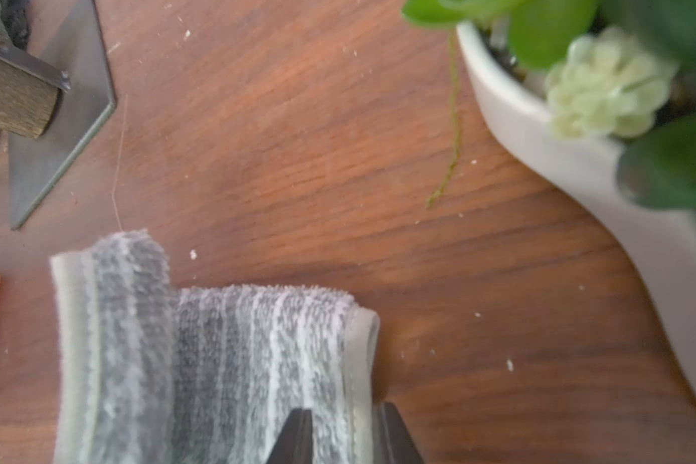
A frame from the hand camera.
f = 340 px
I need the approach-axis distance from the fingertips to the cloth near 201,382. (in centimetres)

2.8 cm

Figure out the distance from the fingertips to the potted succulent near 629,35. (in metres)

0.101 m

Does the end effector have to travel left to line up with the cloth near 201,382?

yes

